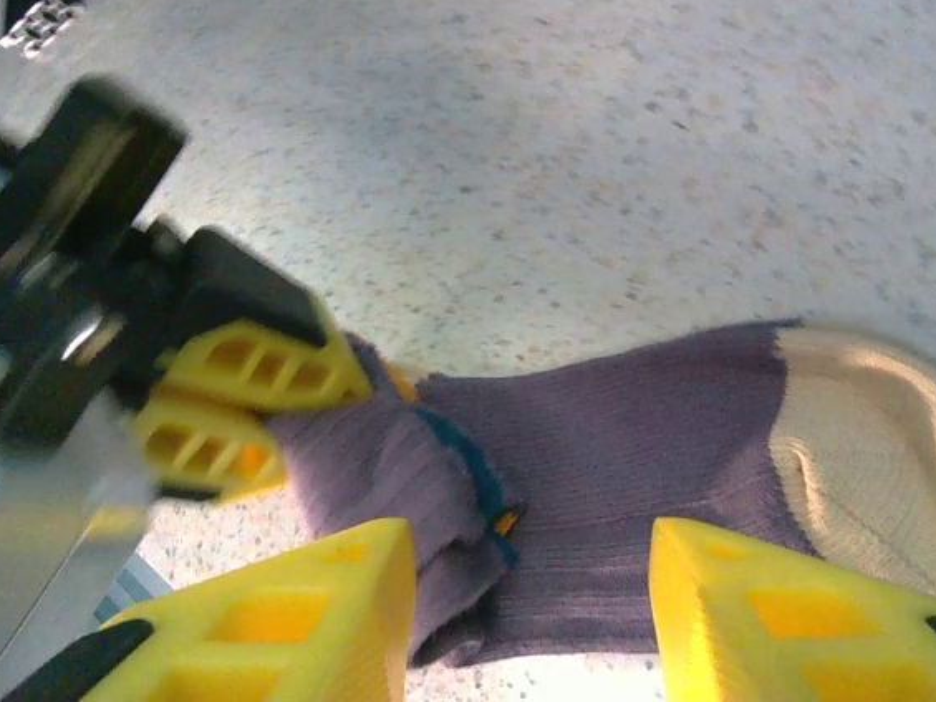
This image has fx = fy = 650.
L/R of the purple sock at [638, 447] w.r.t. gripper: Right.
tool tip to the purple sock at [638, 447] along axis: 7.6 centimetres.
